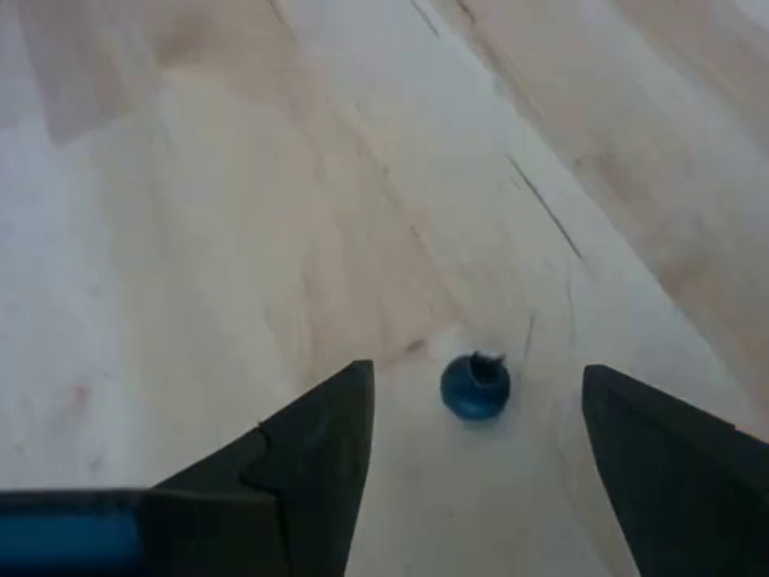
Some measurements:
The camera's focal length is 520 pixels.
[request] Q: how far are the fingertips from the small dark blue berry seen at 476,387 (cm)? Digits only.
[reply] 0.5
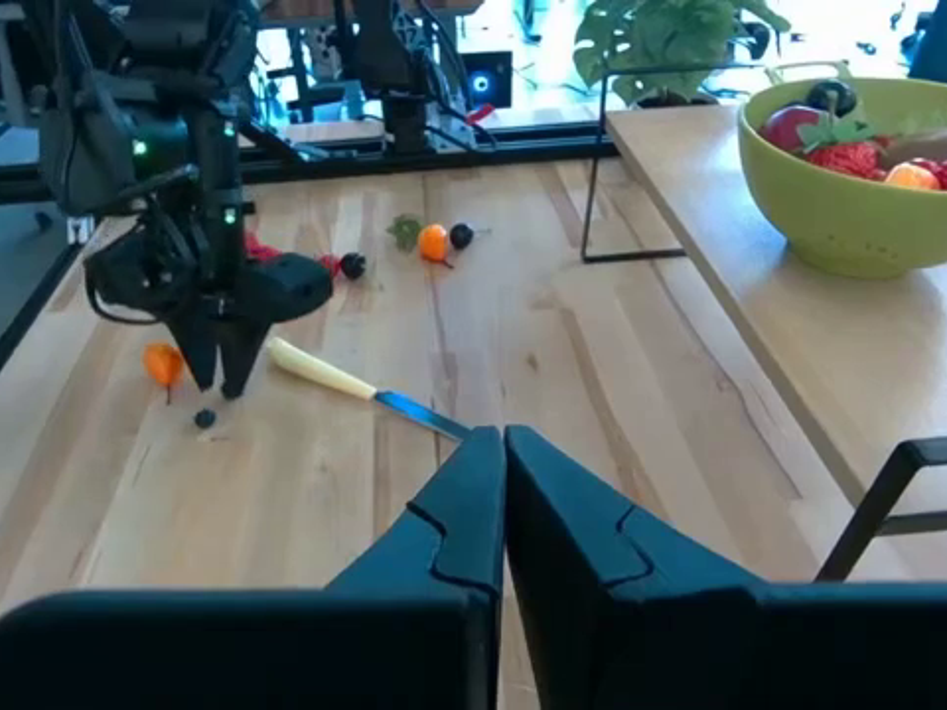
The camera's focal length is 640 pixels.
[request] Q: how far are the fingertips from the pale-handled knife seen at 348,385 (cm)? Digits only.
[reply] 39.6
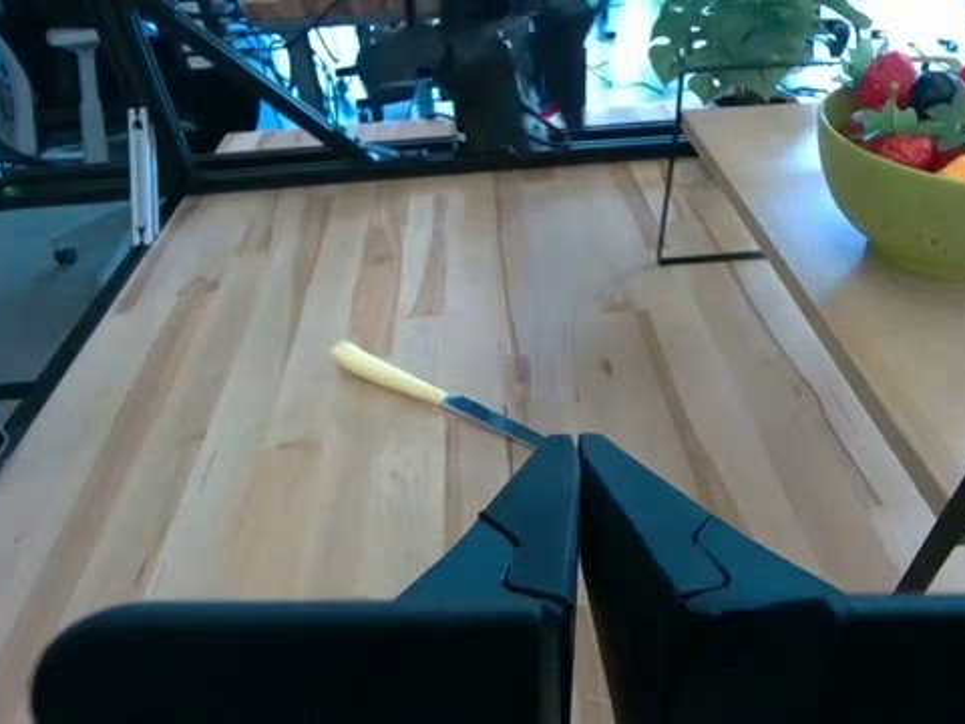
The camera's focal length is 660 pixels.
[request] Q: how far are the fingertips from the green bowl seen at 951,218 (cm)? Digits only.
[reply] 26.0
